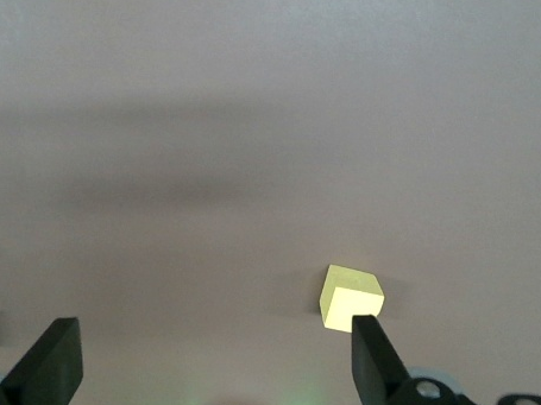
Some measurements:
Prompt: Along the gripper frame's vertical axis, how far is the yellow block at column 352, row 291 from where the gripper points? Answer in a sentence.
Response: The up/down offset of the yellow block at column 352, row 291 from the tool axis, in the gripper frame, is 6.0 inches down.

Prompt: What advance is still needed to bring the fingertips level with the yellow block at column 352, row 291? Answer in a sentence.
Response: Along the gripper's pointing direction, the yellow block at column 352, row 291 lies ahead of the fingertips by 15.1 inches.

